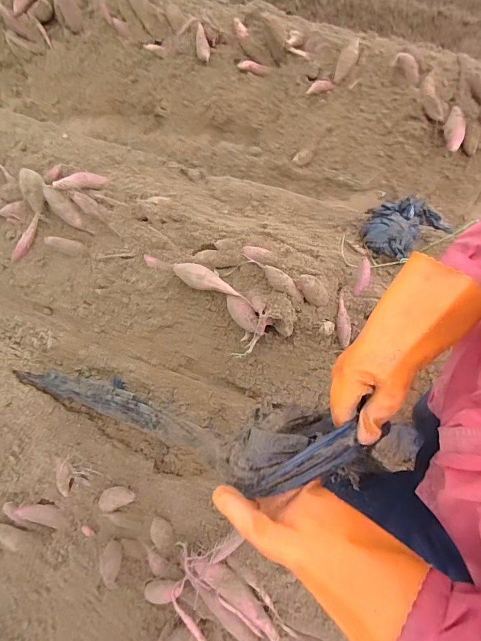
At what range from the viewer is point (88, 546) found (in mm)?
1058

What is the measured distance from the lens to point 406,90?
1445 mm

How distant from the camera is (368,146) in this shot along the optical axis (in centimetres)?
147.9

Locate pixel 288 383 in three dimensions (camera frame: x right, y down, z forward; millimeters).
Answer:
(154, 200, 1219)

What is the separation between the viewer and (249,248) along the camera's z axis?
3.994 feet

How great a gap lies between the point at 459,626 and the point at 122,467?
3.297 feet

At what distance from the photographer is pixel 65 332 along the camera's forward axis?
1353 millimetres

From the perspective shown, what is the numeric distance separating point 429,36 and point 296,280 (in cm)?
137.8

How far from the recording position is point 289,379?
121.9cm

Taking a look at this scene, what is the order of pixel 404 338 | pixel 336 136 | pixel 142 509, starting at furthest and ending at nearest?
1. pixel 336 136
2. pixel 142 509
3. pixel 404 338

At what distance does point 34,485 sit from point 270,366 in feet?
2.495

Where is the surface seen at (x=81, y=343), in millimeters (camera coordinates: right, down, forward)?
(-553, 80, 1335)

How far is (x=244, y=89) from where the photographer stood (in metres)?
1.574

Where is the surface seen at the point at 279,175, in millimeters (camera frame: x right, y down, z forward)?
(157, -583, 1544)

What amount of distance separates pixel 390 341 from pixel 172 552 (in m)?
0.941

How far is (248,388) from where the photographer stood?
4.145 ft

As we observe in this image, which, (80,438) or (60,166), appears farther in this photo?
(60,166)

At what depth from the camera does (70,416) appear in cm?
121.0

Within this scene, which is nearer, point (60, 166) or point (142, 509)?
point (142, 509)

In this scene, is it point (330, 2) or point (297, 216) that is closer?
point (297, 216)

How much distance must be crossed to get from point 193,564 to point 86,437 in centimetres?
48.1

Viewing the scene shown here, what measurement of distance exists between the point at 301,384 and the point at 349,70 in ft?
3.940

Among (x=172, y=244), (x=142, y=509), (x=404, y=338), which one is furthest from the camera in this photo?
(x=172, y=244)
